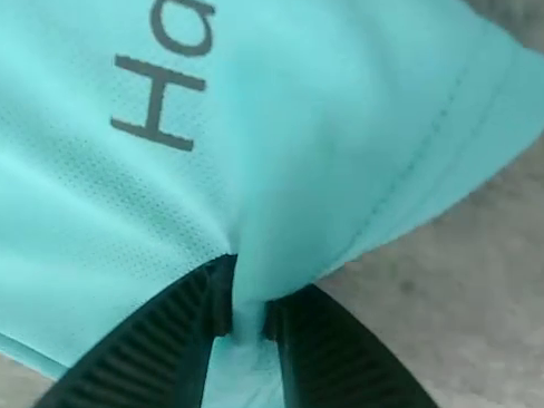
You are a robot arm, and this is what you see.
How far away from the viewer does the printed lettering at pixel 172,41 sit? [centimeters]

11.0

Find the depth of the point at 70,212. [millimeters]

137

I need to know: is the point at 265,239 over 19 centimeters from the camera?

No

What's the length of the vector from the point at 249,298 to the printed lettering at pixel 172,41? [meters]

0.063

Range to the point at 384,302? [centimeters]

14.8

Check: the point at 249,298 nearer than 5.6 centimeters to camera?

No

